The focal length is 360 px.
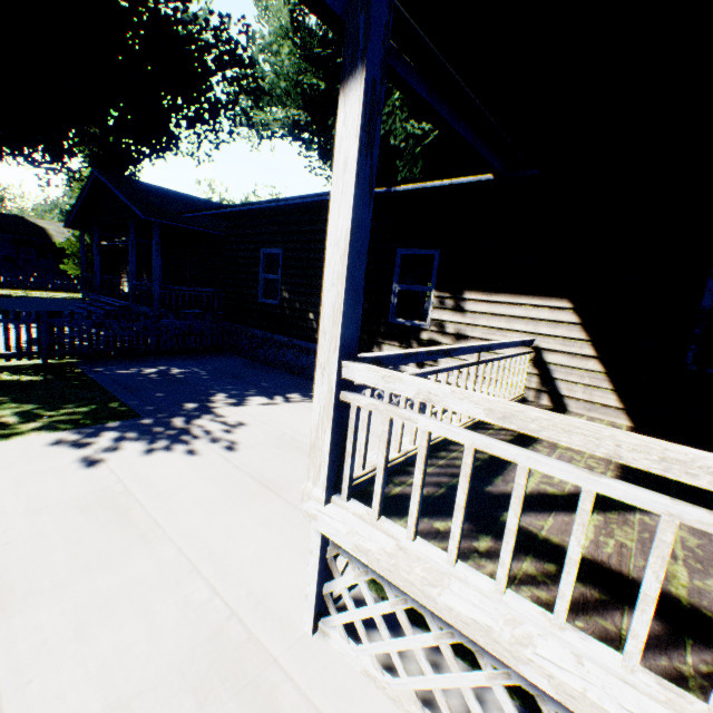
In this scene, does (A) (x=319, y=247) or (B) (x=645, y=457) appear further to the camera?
(A) (x=319, y=247)

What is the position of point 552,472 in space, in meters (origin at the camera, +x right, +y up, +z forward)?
(0.86, -0.51, 1.57)

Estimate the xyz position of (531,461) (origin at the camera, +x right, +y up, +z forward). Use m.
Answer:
(0.80, -0.48, 1.62)

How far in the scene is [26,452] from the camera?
471 centimetres

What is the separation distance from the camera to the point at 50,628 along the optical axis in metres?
2.48

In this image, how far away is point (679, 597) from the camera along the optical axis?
204cm

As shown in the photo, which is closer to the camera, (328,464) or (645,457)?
(645,457)

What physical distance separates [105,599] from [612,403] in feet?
21.5

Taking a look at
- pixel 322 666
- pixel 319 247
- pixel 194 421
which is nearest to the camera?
pixel 322 666

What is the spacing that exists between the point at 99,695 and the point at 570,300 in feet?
22.4

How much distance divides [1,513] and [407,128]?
1310 inches

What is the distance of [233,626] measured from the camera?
2639mm

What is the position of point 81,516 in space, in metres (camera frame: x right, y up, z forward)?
(-2.80, -1.63, 3.63)

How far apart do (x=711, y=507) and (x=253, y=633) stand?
396 cm

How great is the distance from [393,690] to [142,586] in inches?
82.4

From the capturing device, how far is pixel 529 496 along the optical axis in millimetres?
2996

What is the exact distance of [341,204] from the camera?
2.17 metres

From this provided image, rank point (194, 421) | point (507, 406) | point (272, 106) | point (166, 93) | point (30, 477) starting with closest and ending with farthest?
point (507, 406), point (30, 477), point (194, 421), point (166, 93), point (272, 106)

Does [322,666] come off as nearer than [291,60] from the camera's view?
Yes

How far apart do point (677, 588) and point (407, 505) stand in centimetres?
165

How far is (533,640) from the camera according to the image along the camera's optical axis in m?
1.59

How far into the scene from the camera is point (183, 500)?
4051mm

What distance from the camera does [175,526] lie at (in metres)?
3.63
